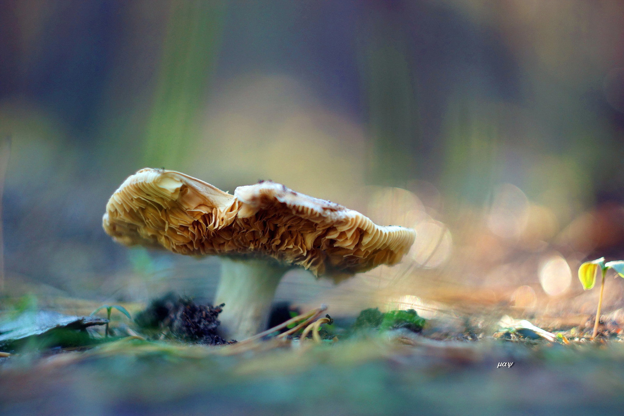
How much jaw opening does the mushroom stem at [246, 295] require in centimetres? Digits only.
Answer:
1.8
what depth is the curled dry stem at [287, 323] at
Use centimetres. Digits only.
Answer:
9.7
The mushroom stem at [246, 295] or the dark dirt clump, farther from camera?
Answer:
mushroom stem
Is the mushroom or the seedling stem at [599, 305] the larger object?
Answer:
mushroom
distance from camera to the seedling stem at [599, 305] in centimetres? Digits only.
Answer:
8.9
